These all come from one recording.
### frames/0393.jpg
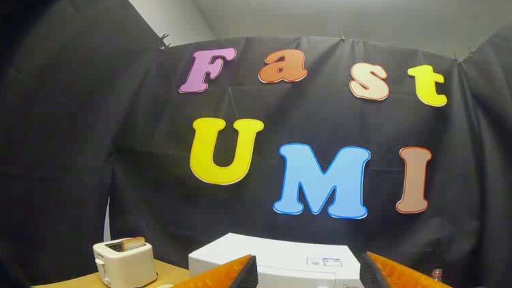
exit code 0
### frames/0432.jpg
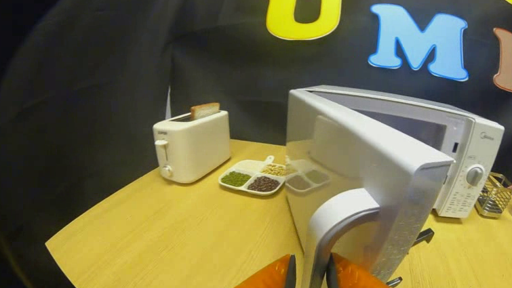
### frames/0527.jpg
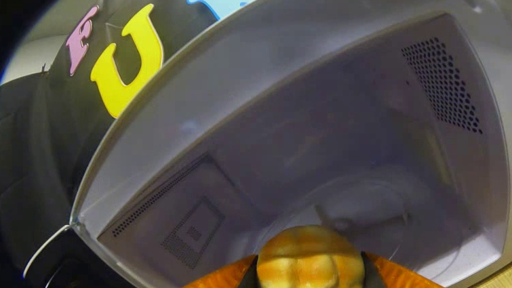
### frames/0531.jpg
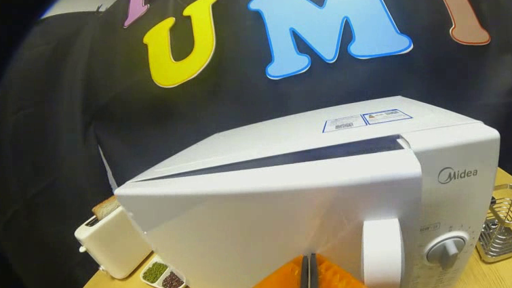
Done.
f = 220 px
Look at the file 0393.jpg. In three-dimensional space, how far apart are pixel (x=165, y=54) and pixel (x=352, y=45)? 107.1 cm
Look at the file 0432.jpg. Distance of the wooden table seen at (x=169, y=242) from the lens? 33.2 cm
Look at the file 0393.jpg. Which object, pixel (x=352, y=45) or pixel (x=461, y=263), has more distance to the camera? pixel (x=352, y=45)
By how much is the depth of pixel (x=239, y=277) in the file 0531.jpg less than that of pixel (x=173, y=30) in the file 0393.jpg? 181.9 cm
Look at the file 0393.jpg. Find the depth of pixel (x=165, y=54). 119.8 cm
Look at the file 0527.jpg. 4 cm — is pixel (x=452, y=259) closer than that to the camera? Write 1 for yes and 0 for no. 0
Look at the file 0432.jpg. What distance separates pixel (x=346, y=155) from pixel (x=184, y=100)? 93.2 cm
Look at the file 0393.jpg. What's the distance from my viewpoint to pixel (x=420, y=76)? 81.9 cm
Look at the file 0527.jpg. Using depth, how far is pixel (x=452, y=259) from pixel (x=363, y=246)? 8.5 cm
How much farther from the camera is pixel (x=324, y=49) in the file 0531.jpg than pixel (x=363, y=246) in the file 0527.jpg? 30.1 cm
